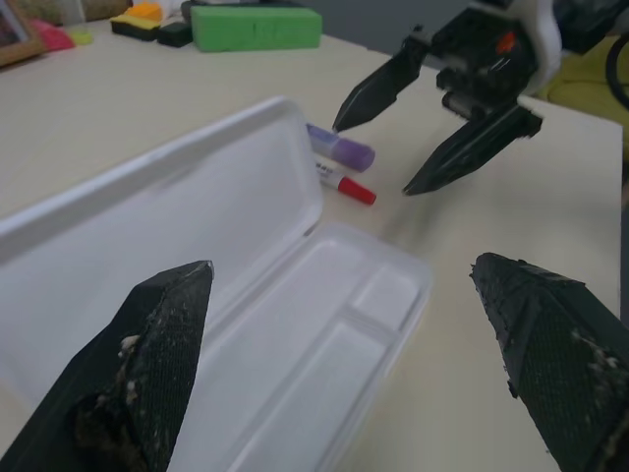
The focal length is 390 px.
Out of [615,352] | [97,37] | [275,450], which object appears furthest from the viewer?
[97,37]

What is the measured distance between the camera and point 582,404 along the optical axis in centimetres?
6.3

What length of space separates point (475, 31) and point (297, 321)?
196 millimetres

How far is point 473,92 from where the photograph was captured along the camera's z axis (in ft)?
0.736

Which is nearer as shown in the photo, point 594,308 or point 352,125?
point 594,308

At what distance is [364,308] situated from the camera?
0.252 meters

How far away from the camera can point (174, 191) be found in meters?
0.192

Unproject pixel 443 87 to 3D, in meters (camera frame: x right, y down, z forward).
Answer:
(0.083, -0.098, 0.248)

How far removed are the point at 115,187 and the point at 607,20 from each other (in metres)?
0.256

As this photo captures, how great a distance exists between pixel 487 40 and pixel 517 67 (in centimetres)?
2.2

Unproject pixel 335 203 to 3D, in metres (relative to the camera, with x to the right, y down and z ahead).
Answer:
(0.018, -0.030, 0.330)

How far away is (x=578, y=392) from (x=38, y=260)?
172mm

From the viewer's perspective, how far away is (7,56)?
0.479 meters

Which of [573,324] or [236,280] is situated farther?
[236,280]

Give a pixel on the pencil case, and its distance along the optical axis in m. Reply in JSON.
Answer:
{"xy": [295, 324], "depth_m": 0.237}

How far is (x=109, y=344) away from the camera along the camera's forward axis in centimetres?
6.3

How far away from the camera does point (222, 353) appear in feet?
0.714

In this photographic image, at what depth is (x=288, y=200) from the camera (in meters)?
0.268
